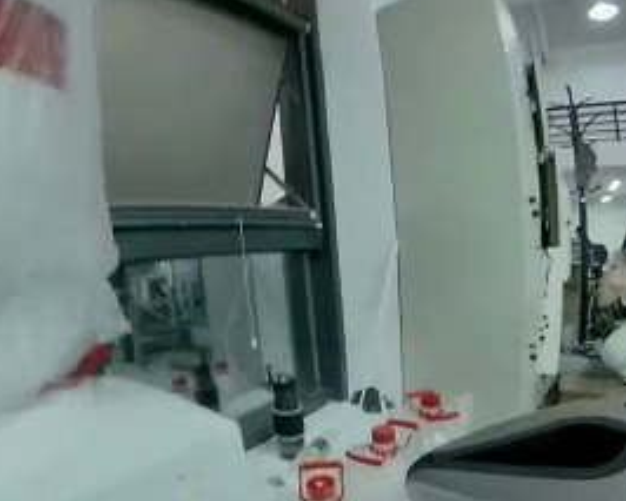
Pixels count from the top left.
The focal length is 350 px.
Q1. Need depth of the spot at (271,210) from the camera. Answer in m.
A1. Roughly 1.16 m.

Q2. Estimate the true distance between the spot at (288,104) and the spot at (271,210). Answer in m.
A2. That's roughly 0.52 m.

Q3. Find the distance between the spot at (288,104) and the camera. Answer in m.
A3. It's roughly 1.42 m from the lens.

